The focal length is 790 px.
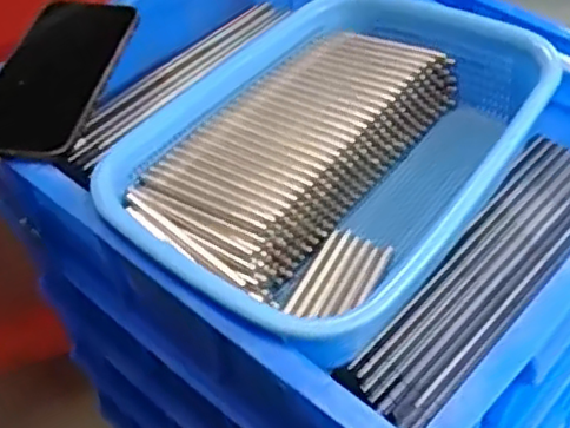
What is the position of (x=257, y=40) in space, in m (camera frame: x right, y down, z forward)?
(-0.020, -0.124, 0.561)

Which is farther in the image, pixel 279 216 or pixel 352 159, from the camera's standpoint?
pixel 352 159

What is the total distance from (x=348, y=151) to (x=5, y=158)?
21.6 centimetres

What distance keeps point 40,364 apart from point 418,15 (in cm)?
58.1

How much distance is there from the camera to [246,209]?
0.476 metres

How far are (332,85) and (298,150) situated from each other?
0.073 meters

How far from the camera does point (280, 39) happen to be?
0.571 metres

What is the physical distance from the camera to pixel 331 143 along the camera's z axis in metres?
0.515

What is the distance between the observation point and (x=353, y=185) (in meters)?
0.532

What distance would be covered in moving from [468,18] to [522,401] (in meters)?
0.264

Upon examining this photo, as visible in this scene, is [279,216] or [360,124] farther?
[360,124]

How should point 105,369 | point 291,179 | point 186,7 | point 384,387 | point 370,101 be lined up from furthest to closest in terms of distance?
point 105,369 > point 186,7 > point 370,101 > point 291,179 > point 384,387

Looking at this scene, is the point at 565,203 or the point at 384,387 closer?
the point at 384,387

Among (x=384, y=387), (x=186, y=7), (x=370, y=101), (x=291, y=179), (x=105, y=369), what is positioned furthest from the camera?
(x=105, y=369)

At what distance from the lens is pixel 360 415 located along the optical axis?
0.368 m

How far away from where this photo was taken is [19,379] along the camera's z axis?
2.935 feet

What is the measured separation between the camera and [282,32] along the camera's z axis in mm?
571

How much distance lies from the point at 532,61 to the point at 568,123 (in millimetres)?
54

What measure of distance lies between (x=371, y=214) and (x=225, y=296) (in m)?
0.173

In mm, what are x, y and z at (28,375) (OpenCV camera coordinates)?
(-289, 182, 894)

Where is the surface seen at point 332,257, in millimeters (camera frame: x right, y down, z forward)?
(30, 28, 501)

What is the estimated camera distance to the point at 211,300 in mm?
404

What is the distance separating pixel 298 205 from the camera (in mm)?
486
